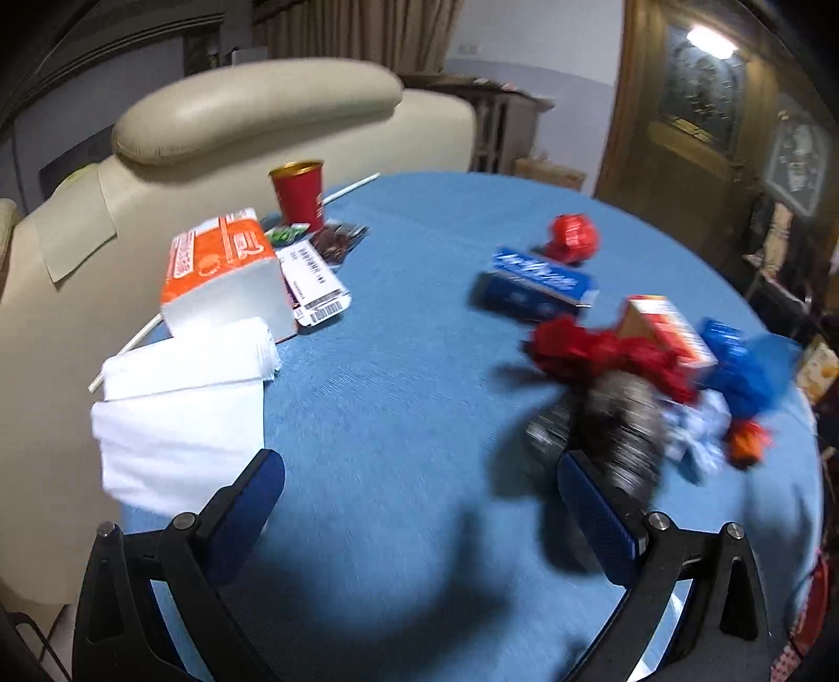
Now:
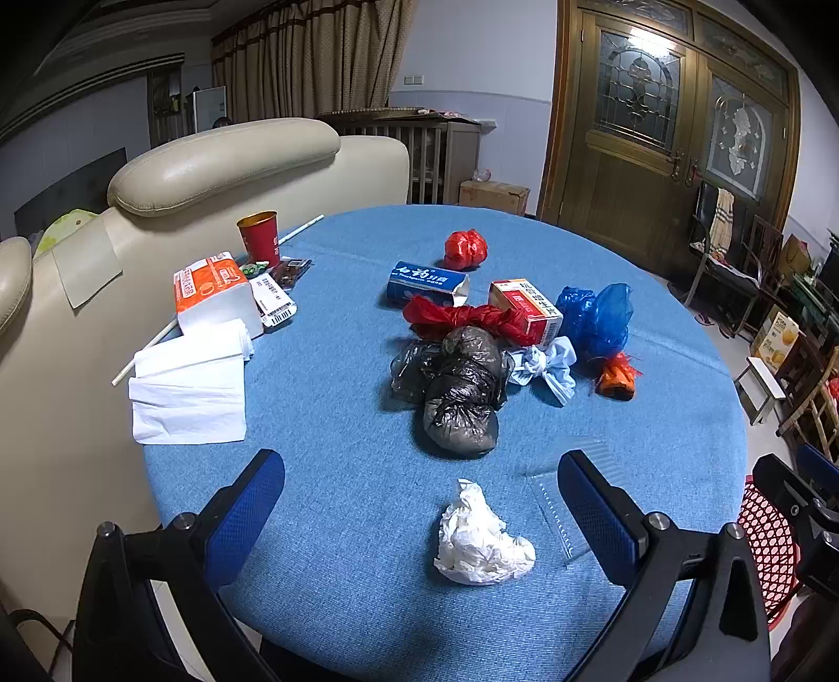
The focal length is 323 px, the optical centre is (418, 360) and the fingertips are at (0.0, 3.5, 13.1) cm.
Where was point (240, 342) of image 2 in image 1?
[259, 358]
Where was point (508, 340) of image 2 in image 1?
[664, 395]
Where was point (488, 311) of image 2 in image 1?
[645, 348]
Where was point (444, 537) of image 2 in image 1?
out of view
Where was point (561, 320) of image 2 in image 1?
[714, 368]
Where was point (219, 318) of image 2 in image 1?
[226, 314]
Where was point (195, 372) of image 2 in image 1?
[185, 405]
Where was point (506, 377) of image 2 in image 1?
[662, 452]
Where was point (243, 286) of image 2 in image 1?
[265, 264]
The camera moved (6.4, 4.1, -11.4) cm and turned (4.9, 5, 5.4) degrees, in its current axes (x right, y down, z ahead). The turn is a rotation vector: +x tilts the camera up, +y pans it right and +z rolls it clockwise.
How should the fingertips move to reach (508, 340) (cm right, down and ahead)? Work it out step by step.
Same point in image 1: (664, 395)
Lens distortion: too large to triangulate
Estimated depth ≈ 28.8 cm
Right of the camera ≈ 8.3 cm
Down from the camera ≈ -1.8 cm
Offset = (right, down, depth) − fingertips = (8.3, -1.8, 28.8) − (0.0, 3.5, 13.1) = (8.3, -5.3, 15.7) cm
Would the fingertips close on that exact spot? no
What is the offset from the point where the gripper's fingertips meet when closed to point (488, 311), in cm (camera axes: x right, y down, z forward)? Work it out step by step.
Same point in image 1: (645, 348)
Lens distortion: too large to triangulate
Estimated depth ≈ 29.6 cm
Right of the camera ≈ 6.7 cm
Down from the camera ≈ -4.6 cm
Offset = (right, down, depth) − fingertips = (6.7, -4.6, 29.6) − (0.0, 3.5, 13.1) = (6.7, -8.1, 16.5) cm
Would the fingertips close on that exact spot? no
